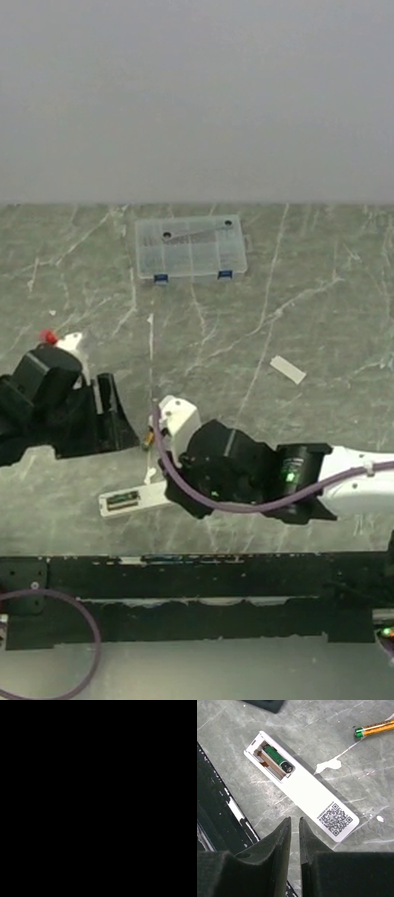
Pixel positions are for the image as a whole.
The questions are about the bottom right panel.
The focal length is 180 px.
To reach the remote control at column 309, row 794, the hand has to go right.
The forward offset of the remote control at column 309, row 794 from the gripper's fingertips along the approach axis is 0.048 meters.
